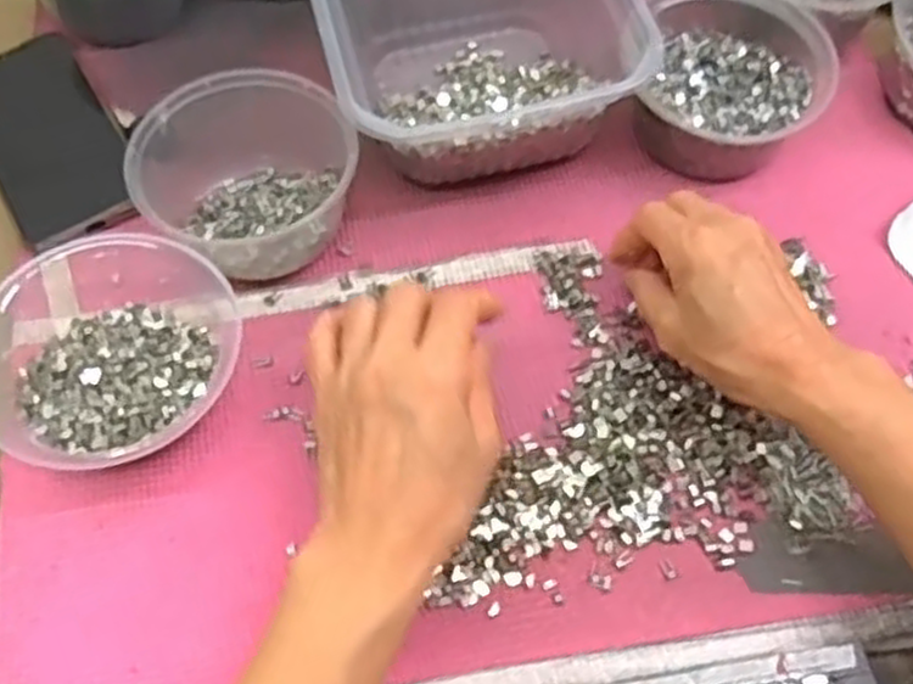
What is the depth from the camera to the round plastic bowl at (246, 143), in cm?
49.7
